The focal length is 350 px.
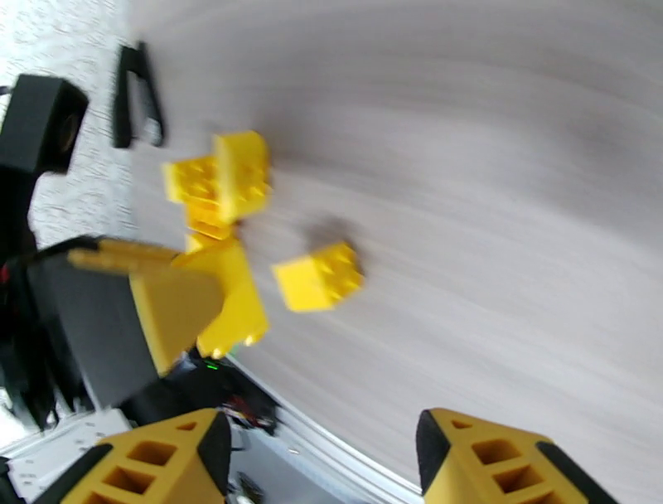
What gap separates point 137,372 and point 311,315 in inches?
6.57

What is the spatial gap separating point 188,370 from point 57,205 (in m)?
0.352

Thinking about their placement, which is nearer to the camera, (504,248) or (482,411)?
(504,248)

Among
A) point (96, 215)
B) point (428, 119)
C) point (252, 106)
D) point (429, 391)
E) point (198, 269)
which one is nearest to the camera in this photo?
point (198, 269)

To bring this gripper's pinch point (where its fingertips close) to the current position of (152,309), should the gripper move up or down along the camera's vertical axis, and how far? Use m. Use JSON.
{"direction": "up", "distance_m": 0.031}

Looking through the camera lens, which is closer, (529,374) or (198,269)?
(198,269)

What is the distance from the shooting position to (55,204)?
424mm

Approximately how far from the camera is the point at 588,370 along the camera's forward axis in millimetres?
133

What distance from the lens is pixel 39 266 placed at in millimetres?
90

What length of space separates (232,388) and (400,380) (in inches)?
9.76

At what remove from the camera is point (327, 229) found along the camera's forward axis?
22.3cm

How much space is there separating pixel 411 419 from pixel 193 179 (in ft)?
0.800

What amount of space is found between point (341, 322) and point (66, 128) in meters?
0.209

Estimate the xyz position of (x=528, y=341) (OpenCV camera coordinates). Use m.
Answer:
(0.103, 0.044, 0.155)

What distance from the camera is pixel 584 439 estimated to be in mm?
139

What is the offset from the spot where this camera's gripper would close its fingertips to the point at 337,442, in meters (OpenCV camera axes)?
(0.006, 0.129, 0.211)

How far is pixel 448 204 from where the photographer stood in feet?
0.539

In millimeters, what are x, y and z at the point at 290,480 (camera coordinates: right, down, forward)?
(-54, 314, 411)

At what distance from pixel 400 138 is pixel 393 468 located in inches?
10.36

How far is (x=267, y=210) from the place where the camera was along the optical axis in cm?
25.6

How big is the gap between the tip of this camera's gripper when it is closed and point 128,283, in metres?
0.079

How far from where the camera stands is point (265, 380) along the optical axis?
1.141 ft

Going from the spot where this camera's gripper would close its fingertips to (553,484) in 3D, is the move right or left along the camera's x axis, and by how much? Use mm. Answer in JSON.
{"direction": "right", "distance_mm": 42}

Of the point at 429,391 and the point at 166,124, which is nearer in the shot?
the point at 429,391

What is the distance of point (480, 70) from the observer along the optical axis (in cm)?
12.9

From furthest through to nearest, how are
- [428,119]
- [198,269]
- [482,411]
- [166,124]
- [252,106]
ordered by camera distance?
[166,124]
[252,106]
[482,411]
[428,119]
[198,269]

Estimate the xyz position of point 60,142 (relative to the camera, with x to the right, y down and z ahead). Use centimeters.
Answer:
(-12.0, -5.1, 11.2)
